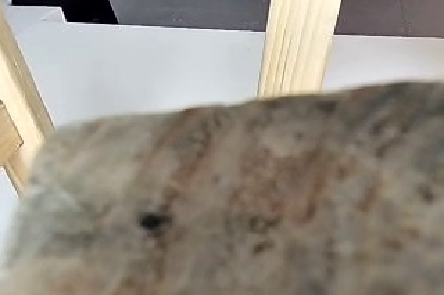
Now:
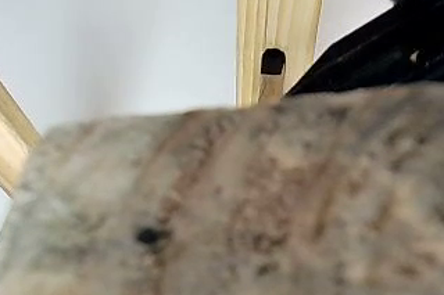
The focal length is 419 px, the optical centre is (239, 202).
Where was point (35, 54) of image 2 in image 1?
[63, 94]
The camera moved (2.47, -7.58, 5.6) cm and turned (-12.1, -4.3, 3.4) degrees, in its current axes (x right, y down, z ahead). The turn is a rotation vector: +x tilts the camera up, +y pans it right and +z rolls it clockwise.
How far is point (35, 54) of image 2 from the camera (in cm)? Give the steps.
Same point in image 1: (63, 94)
Lens distortion: small
Without the rotation = (63, 94) rotated by (12.1, 4.3, -3.4) degrees = (78, 8)
Disparity in y = 8 − 54 = -46 px
Pixels from centre = 8 − 202 = -194 px
Depth = (focal length × move down − pixels from centre × move ahead) / disparity = (419 × (-7.58) − (-194) × 5.6) / (-46) = (-3176.02 − (-1086.4)) / (-46) = -2089.62 / (-46) = 45.4 cm
